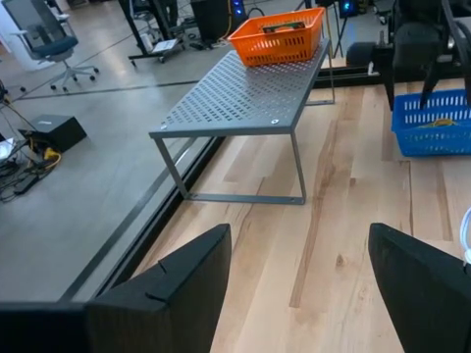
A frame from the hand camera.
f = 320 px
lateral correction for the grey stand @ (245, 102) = left
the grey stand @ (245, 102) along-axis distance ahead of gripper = 0.38 metres
